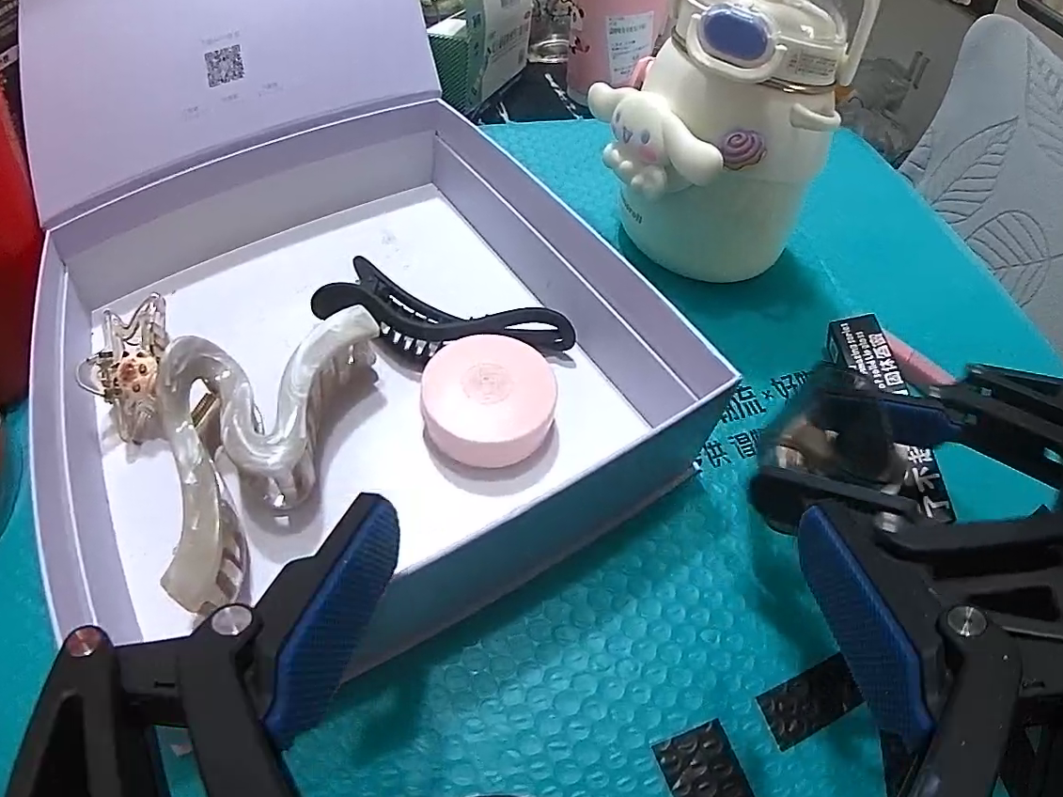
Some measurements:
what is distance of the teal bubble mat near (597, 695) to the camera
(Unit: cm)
It's about 15.7 cm away.
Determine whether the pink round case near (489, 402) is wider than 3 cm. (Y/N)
Y
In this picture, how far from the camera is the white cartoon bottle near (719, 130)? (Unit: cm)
Roughly 22.5 cm from the viewpoint.
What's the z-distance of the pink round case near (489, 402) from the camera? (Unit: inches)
I'd say 7.8 in.
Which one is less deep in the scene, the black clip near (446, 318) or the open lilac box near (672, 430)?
The open lilac box is in front.
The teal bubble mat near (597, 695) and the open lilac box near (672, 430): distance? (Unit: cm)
It comes to 8.8 cm.
